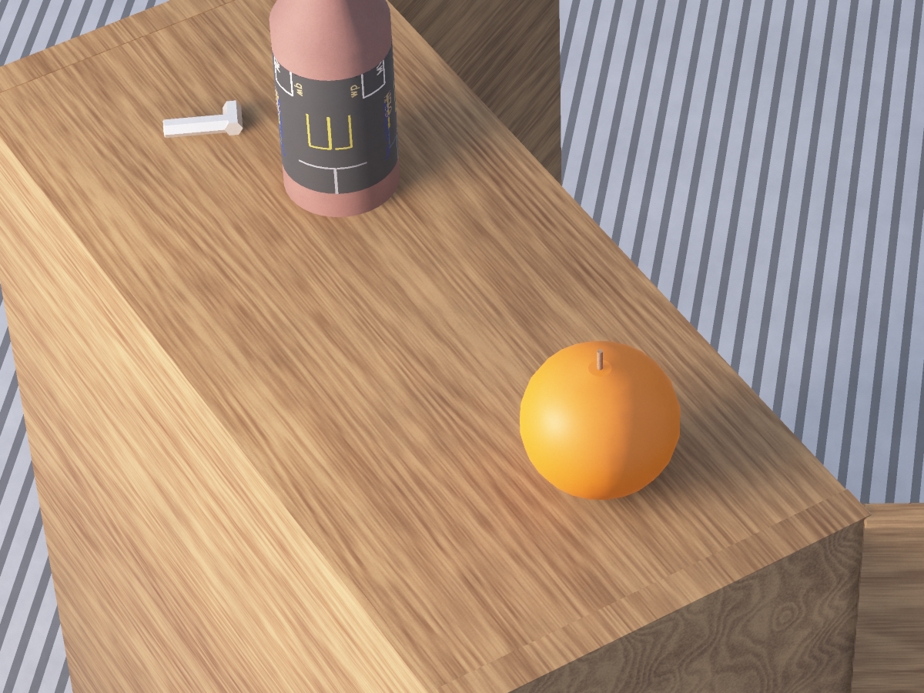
camera depth of the hex key seen at (x=207, y=123) (feet): 5.4
measured depth of the spot at (x=664, y=576) (feet): 4.7
depth separation the spot at (x=603, y=313) to the spot at (x=401, y=8) (feet): 0.9
range to the spot at (x=752, y=308) (feet): 8.4
the spot at (x=755, y=386) depth value (feet): 8.3
the spot at (x=518, y=684) distance from viewpoint (feet): 4.6
estimated depth of the spot at (x=825, y=390) (feet): 8.2
